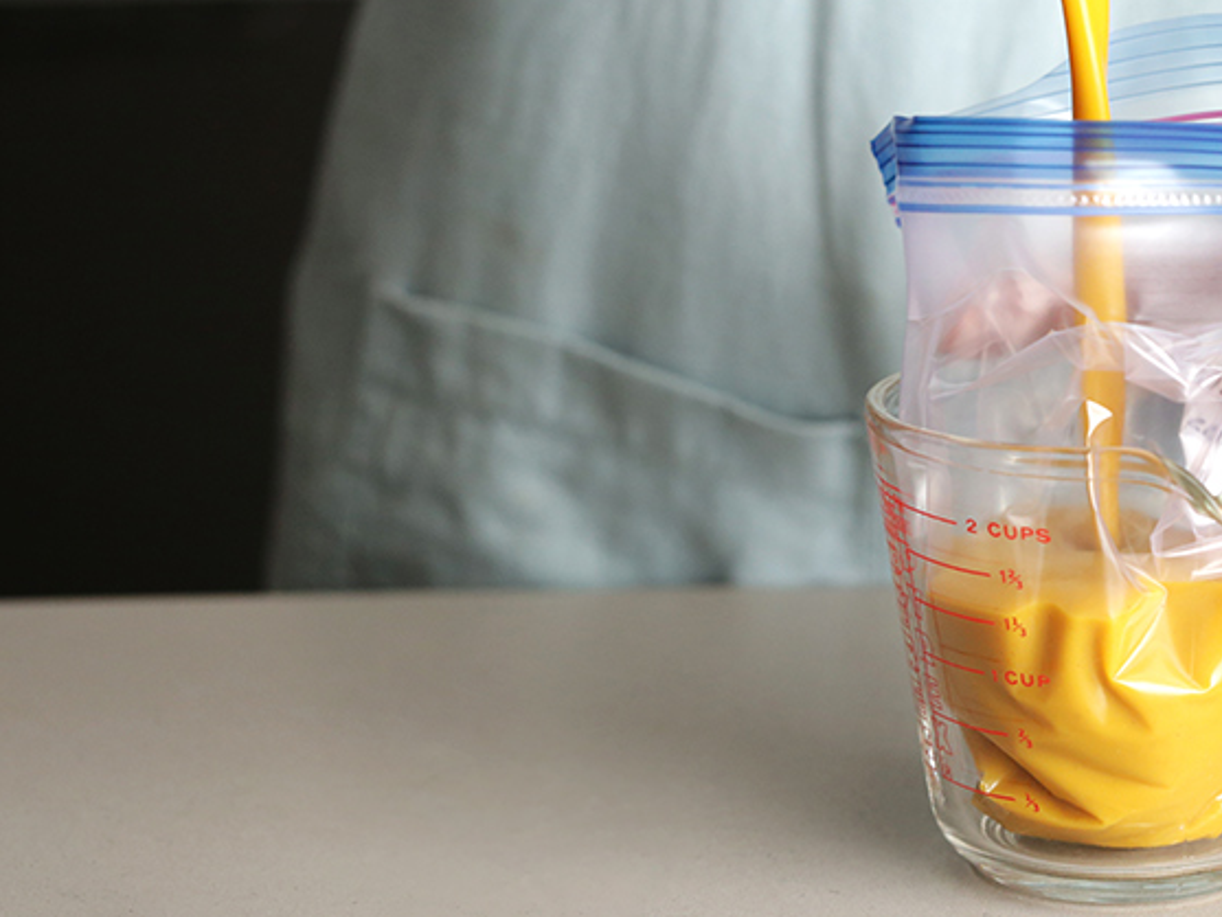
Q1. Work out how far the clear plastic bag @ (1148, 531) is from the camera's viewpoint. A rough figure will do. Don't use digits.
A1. sixty-five centimetres

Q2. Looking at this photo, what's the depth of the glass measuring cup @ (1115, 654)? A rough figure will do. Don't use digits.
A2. sixty-five centimetres

